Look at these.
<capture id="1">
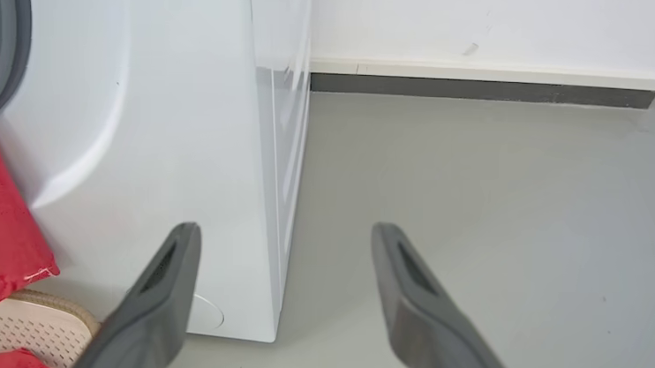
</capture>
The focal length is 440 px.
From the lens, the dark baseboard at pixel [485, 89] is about 92.6 centimetres away.
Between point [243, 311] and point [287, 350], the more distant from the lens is point [287, 350].
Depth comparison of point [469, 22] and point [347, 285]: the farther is point [469, 22].
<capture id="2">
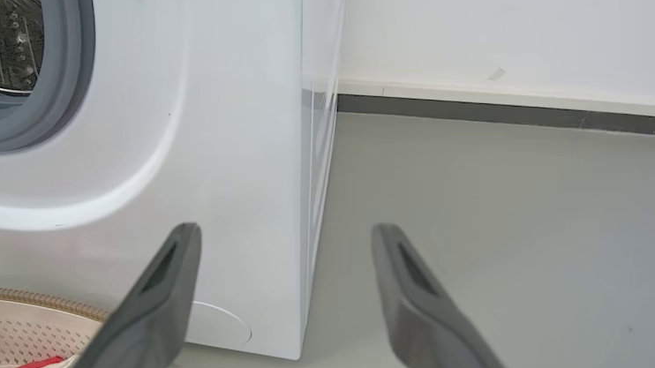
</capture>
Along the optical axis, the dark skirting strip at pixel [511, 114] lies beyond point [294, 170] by 62.0 centimetres.
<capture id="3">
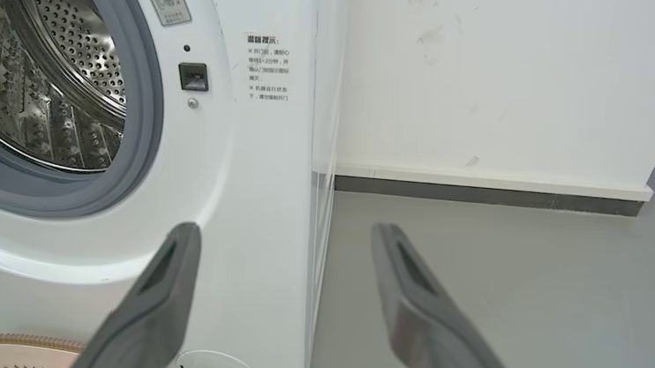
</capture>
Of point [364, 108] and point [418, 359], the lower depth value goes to point [418, 359].
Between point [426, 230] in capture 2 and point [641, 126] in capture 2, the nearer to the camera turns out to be point [426, 230] in capture 2.
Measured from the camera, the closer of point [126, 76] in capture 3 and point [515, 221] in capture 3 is point [126, 76] in capture 3.
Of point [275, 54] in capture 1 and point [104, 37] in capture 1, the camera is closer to point [104, 37] in capture 1.
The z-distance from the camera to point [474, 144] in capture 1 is 84.4 centimetres.
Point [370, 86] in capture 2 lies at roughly 93.5 centimetres from the camera.
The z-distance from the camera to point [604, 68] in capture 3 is 87.8 centimetres.
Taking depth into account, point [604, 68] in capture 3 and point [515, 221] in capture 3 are 34.3 centimetres apart.
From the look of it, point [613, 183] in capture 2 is 82.8 centimetres from the camera.
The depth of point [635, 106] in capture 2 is 88.8 centimetres.
